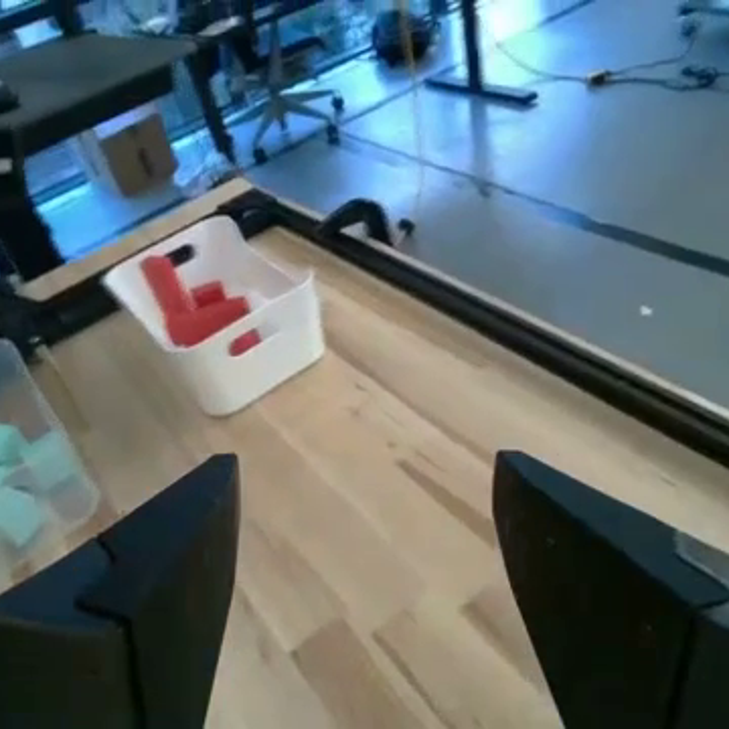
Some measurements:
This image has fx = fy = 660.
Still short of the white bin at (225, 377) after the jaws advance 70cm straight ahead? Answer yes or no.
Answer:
No
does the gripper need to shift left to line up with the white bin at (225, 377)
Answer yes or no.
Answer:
Yes
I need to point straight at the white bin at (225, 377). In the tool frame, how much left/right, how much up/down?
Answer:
8.1cm to the left, 13.9cm down
